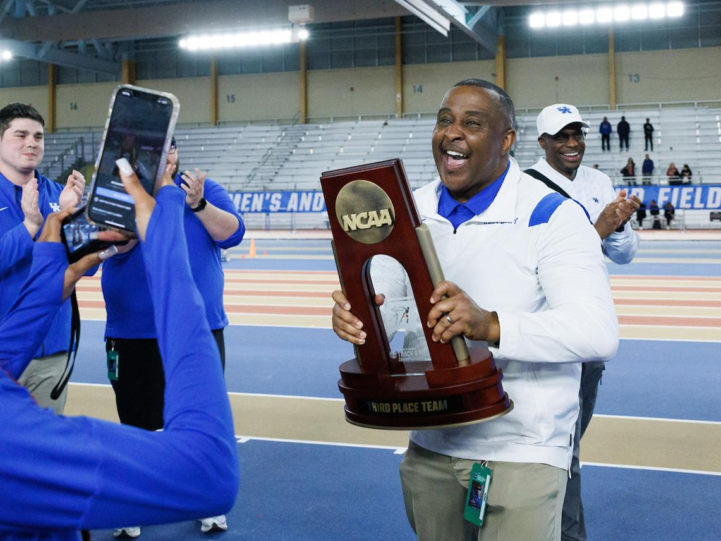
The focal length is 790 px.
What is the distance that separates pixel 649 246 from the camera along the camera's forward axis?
63.4 feet

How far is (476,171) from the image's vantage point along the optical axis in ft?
8.43

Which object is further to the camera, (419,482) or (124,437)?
(419,482)

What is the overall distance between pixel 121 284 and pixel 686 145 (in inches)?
1066

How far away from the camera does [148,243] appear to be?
137 centimetres

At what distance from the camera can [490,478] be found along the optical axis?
2.28 meters

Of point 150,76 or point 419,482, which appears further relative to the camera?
point 150,76

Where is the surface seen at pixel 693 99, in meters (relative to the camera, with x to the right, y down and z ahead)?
(12.85, -6.59, 29.08)

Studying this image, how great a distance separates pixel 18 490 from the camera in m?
1.11

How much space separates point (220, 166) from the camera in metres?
32.7

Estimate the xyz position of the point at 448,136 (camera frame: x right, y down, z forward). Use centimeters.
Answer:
(30, -45, 259)

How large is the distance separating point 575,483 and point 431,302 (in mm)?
1862

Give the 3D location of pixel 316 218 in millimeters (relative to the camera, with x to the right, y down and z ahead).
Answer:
(-1455, -1779, 26771)

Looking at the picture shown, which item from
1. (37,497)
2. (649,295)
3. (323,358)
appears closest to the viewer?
(37,497)

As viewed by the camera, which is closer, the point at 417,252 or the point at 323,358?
the point at 417,252

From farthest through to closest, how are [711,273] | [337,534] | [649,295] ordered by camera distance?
[711,273] → [649,295] → [337,534]

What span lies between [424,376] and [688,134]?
28640 mm

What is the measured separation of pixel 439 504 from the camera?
2.41 metres

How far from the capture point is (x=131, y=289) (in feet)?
13.8

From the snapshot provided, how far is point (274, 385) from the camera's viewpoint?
7589 mm

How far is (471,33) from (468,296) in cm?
2454

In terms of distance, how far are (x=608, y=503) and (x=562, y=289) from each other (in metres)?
2.69

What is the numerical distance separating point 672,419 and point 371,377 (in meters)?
4.49
